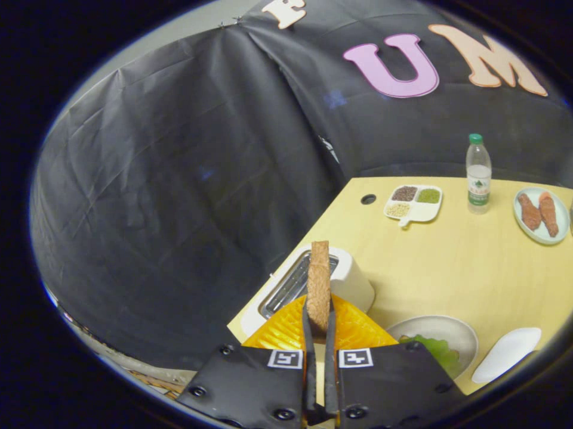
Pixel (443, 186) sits 44 cm from the camera.
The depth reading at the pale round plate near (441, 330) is 18 cm.
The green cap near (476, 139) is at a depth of 21 cm.
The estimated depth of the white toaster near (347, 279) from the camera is 24 cm.
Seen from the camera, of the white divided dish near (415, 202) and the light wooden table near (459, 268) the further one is the white divided dish.
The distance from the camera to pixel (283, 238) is 88 cm.
